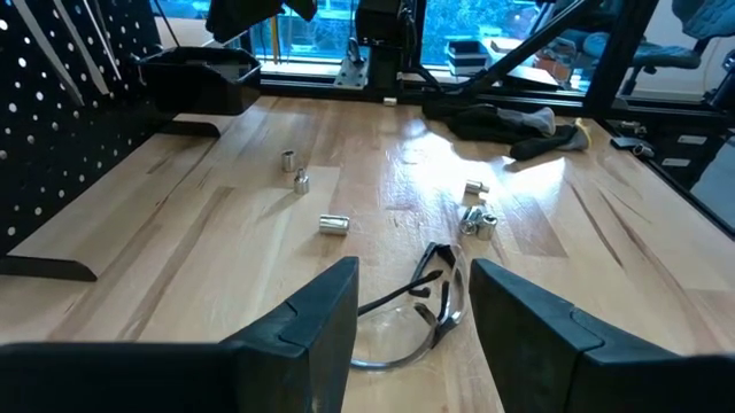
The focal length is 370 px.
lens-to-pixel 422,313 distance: 27.6 cm
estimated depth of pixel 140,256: 30.9 cm
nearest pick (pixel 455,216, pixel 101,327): Pixel 101,327
